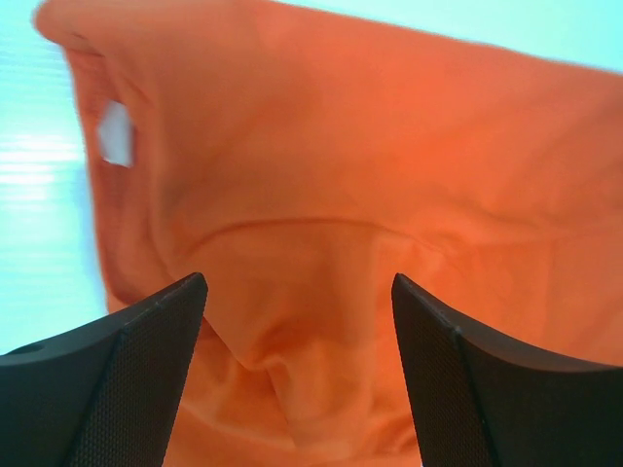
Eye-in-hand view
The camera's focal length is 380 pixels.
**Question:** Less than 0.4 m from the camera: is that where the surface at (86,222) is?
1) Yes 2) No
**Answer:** 1) Yes

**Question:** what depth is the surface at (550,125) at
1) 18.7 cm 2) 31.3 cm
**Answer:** 2) 31.3 cm

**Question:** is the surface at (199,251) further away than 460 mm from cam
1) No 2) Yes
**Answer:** 1) No

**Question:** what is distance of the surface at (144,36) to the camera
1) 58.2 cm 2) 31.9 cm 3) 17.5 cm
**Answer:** 3) 17.5 cm

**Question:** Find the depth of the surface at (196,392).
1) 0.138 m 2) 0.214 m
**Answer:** 2) 0.214 m

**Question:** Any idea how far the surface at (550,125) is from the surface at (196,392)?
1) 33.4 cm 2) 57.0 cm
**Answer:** 1) 33.4 cm

